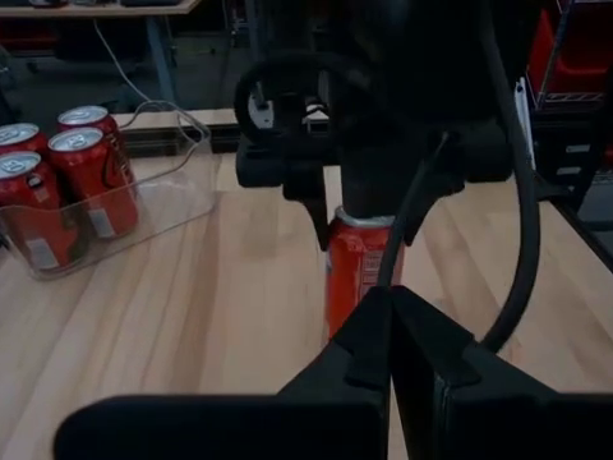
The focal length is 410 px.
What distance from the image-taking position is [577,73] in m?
1.411

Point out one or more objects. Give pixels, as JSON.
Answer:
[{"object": "clear tray", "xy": [178, 180]}]

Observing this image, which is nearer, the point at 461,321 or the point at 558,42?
the point at 461,321

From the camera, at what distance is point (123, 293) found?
468 millimetres

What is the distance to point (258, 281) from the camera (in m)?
0.469

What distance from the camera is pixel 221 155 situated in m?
0.708

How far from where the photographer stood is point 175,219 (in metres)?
0.554

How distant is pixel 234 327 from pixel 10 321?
23.1 cm

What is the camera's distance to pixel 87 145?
1.561 ft

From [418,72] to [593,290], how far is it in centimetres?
39.6

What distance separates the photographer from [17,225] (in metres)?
0.446

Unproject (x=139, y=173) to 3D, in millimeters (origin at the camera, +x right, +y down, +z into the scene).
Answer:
(-255, -88, 665)

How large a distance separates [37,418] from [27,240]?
188 mm

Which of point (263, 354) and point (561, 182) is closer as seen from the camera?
point (263, 354)

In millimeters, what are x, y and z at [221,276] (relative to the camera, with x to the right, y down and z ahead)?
(-95, 53, 480)

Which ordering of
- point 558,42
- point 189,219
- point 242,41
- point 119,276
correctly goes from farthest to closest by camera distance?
point 242,41, point 558,42, point 189,219, point 119,276

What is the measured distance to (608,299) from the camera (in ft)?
1.352

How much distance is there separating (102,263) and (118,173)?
0.357ft
